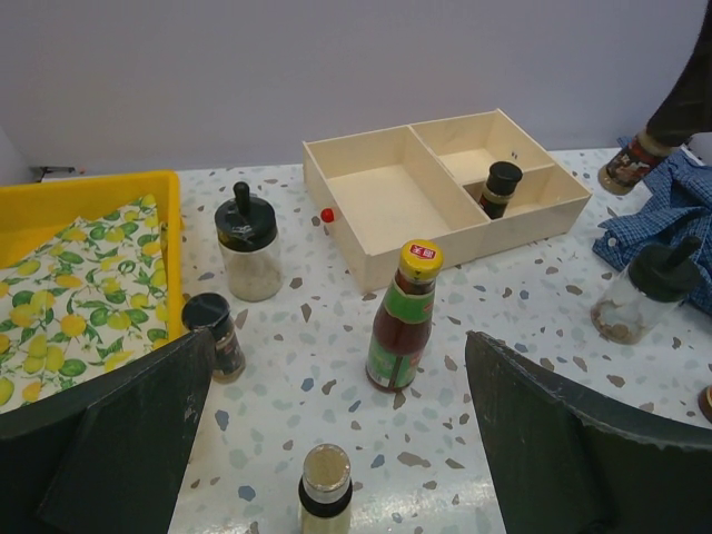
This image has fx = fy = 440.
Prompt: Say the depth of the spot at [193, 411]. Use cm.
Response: 12.8

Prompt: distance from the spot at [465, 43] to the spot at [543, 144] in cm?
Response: 27.0

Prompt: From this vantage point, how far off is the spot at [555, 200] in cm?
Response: 63.4

